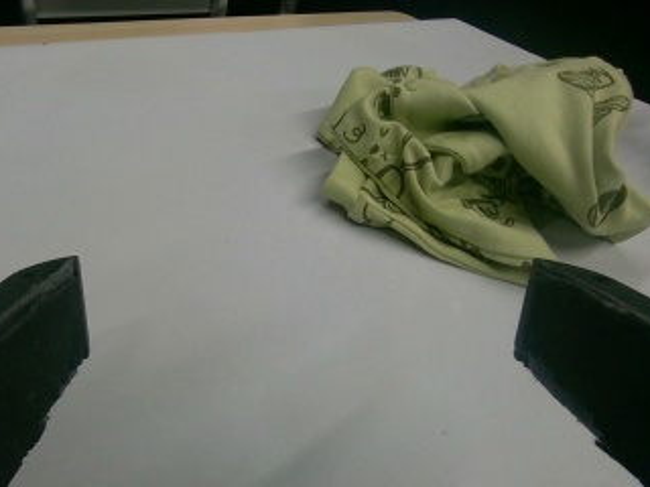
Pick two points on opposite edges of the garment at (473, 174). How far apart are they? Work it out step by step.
True size ≈ 15.0 cm
Edge pixels: (326, 182), (618, 168)
Apparent size = √((618 - 326)² + (182 - 168)²) = 292 px
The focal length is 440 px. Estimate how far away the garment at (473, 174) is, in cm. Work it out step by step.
Distance from the camera = focal length · true size / apparent size = 440 · 15.0 / 292 = 22.6 cm
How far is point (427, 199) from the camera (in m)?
0.238
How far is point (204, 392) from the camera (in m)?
0.164
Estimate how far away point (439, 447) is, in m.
0.165
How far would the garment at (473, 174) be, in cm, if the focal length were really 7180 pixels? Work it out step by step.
Distance from the camera = focal length · true size / apparent size = 7180 · 15.0 / 292 = 368.8 cm
